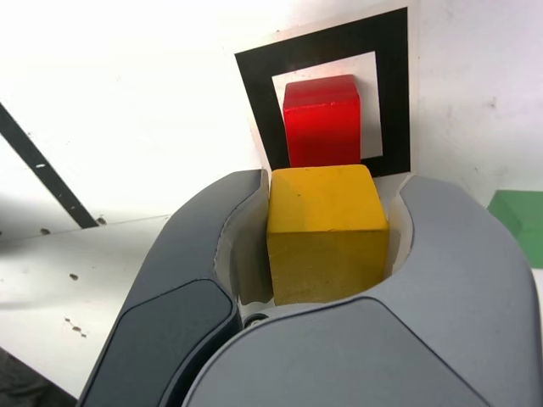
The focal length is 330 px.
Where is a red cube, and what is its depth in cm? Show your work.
Pixel: (322, 120)
Opposite edges: (284, 125), (360, 118)
Size in pixels = sqrt((360 - 284)^2 + (125 - 118)^2) = 76 px
Physical size ≈ 4.0 cm
Distance from the camera = focal length * physical size / size in pixels = 330 * 4.0 / 76 = 17.4 cm
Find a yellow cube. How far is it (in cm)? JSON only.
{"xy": [324, 230], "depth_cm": 10.5}
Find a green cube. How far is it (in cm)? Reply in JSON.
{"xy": [519, 216], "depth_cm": 21.6}
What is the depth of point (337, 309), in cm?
6.1
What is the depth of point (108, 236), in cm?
30.6
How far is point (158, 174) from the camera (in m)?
0.26
